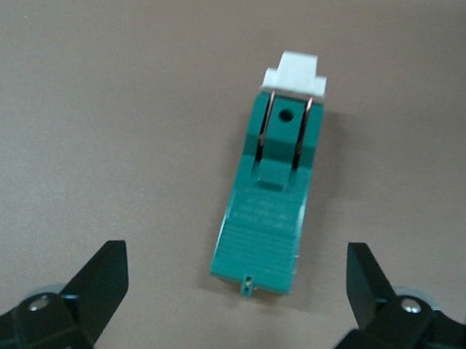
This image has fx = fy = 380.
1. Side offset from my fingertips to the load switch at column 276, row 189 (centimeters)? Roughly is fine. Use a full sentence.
Relative to the jaws, the side-to-side position of the load switch at column 276, row 189 is 2 centimetres to the right.
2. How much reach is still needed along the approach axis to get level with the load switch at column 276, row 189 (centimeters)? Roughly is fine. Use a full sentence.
The forward distance from the fingertips along the approach axis to the load switch at column 276, row 189 is 5 centimetres.
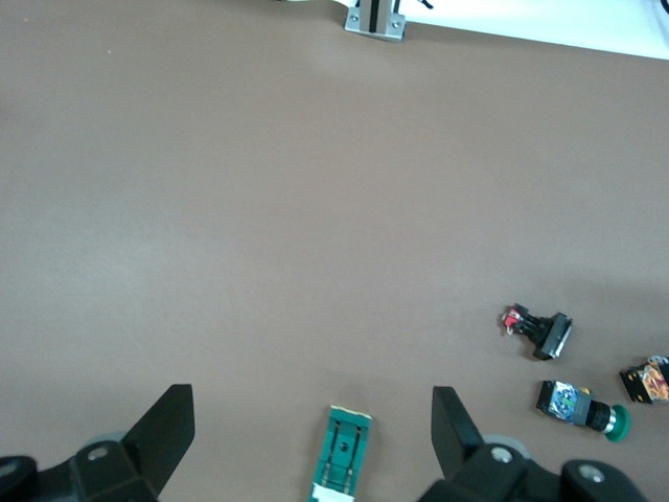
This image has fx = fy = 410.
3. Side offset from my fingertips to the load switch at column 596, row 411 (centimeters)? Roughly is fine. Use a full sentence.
Relative to the jaws, the side-to-side position of the load switch at column 596, row 411 is 27 centimetres to the right.
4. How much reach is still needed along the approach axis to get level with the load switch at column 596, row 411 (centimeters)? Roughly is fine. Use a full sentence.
The forward distance from the fingertips along the approach axis to the load switch at column 596, row 411 is 24 centimetres.
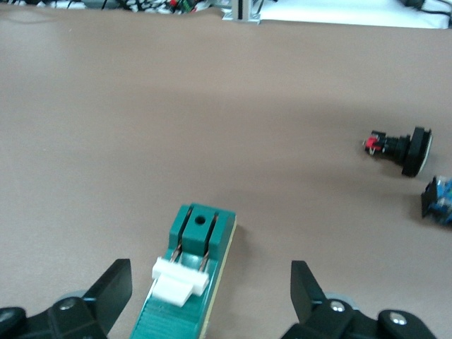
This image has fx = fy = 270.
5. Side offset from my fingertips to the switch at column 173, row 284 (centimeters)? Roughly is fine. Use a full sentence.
Relative to the jaws, the side-to-side position of the switch at column 173, row 284 is 3 centimetres to the left.
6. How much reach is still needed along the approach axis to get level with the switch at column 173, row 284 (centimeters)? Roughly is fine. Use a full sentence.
The forward distance from the fingertips along the approach axis to the switch at column 173, row 284 is 2 centimetres.
